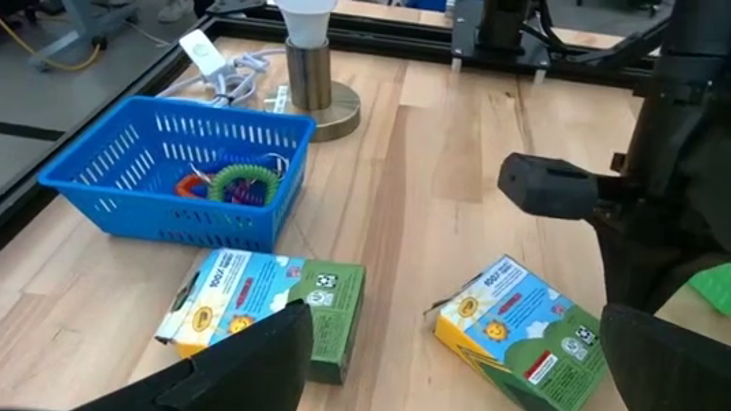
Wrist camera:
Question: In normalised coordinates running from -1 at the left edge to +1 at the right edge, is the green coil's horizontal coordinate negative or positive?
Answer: negative

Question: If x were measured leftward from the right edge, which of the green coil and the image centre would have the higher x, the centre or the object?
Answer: the object

